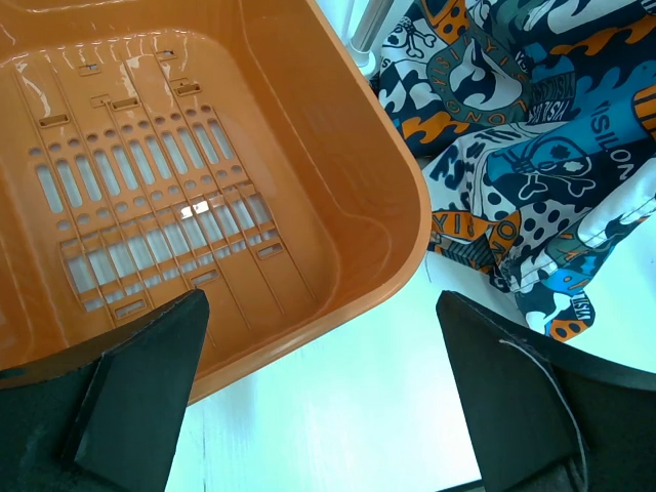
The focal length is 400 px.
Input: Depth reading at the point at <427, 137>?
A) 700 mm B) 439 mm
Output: B) 439 mm
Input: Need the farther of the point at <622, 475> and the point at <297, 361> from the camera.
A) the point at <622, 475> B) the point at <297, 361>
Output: B) the point at <297, 361>
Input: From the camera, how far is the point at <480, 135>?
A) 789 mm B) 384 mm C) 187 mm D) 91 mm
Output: B) 384 mm
